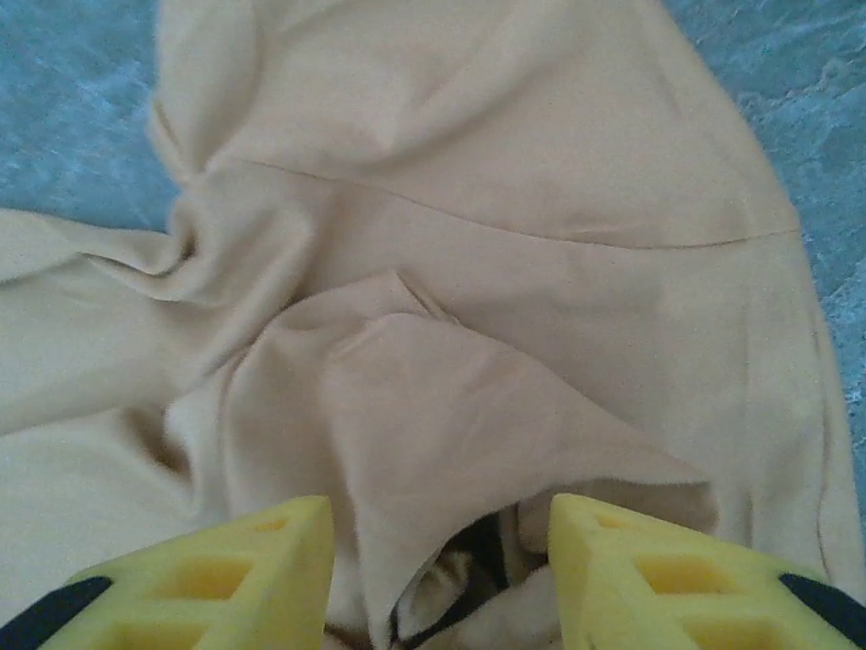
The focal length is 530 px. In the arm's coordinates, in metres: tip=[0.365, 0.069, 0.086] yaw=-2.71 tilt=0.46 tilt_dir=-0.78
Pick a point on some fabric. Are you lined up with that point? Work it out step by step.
Fabric: at (479, 267)
Spot straight below the gripper: (459, 475)
Offset right in the picture ≈ 0.000 m
Offset up in the picture ≈ 0.050 m
Picture right, in the arm's axes = (cos(yaw), sin(yaw)) = (cos(-2.71), sin(-2.71)) = (-0.908, -0.418)
Picture up, in the arm's axes = (-sin(yaw), cos(yaw)) = (0.418, -0.908)
Move = offset right · picture right + offset up · picture up = 0.000 · (-0.908, -0.418) + 0.050 · (0.418, -0.908) = (0.021, -0.045) m
Goal = tip + move = (0.365, 0.069) + (0.021, -0.045) = (0.386, 0.024) m
Distance to move = √(0.021² + (-0.045)²) = 0.050 m
Lined up (within 0.02 m)? 0.050 ≥ 0.02, so no
